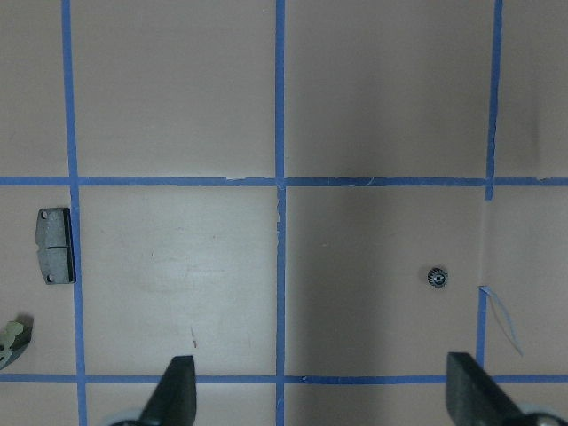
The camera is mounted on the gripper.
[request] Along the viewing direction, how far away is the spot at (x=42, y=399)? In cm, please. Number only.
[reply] 50.3
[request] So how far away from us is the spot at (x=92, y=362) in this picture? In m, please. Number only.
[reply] 0.498
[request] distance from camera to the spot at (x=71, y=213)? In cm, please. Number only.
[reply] 48.1
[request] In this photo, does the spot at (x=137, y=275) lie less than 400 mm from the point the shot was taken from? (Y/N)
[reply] N
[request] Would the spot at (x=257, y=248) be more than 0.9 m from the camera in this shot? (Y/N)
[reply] N
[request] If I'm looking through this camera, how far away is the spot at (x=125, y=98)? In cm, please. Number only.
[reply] 46.8
